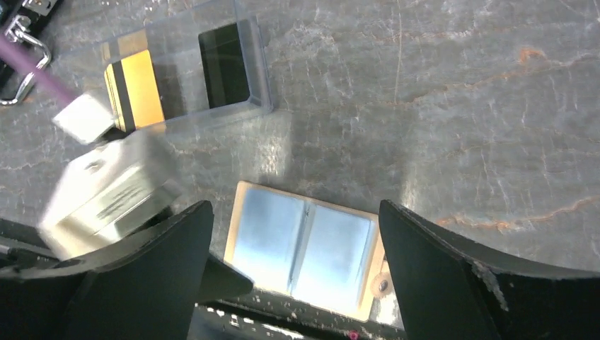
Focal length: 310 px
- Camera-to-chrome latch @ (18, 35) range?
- The camera is 14.1 inches from the chrome latch @ (18, 35).
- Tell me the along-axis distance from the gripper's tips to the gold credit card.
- 7.8 inches or so.
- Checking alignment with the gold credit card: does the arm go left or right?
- My answer: left.
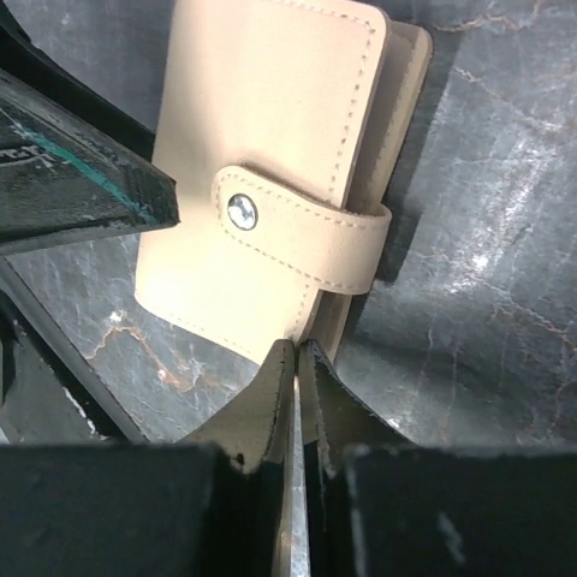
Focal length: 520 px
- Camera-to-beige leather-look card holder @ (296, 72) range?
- The camera is 4.8 inches from the beige leather-look card holder.
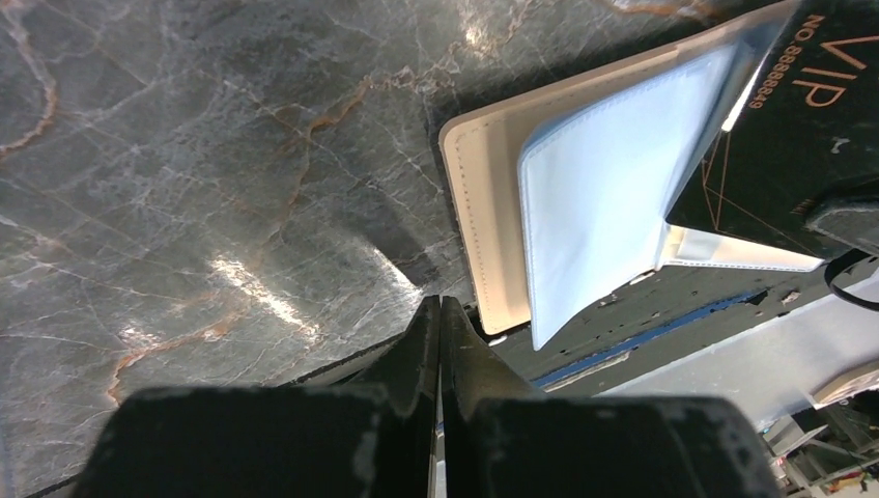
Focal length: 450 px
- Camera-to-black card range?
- The camera is 4.7 inches from the black card.
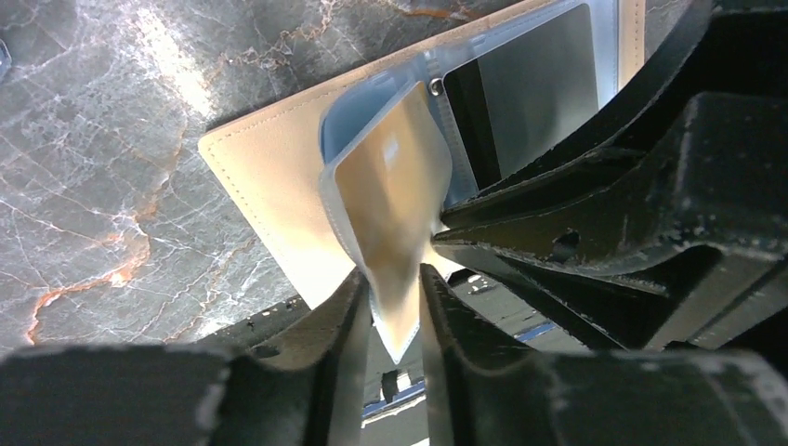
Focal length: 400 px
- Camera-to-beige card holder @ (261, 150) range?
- The camera is 5.5 inches from the beige card holder @ (261, 150).
